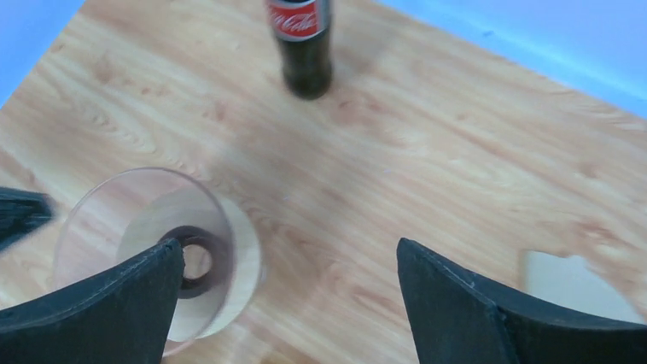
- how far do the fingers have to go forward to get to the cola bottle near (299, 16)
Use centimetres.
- about 24.6 centimetres
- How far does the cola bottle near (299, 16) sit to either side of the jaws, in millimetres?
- 11 millimetres right
